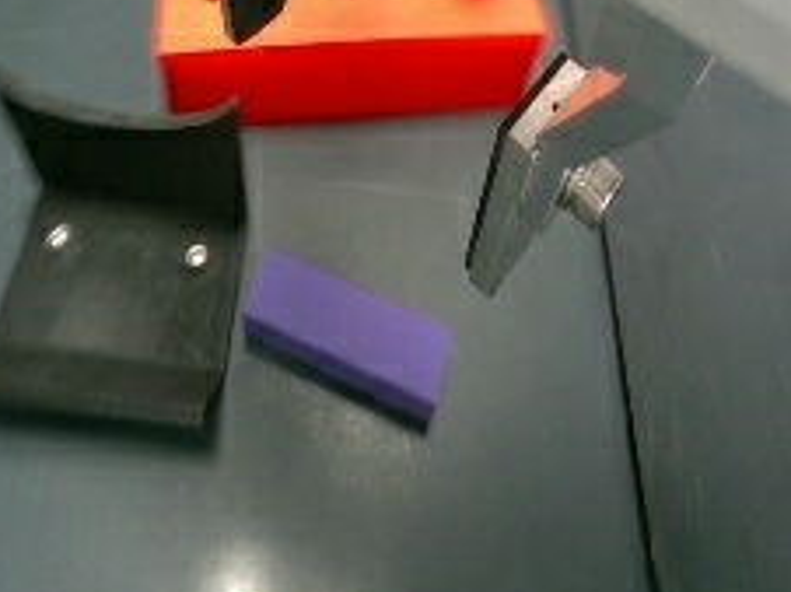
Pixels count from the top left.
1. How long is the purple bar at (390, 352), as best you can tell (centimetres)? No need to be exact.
The longest side of the purple bar at (390, 352) is approximately 10 centimetres.
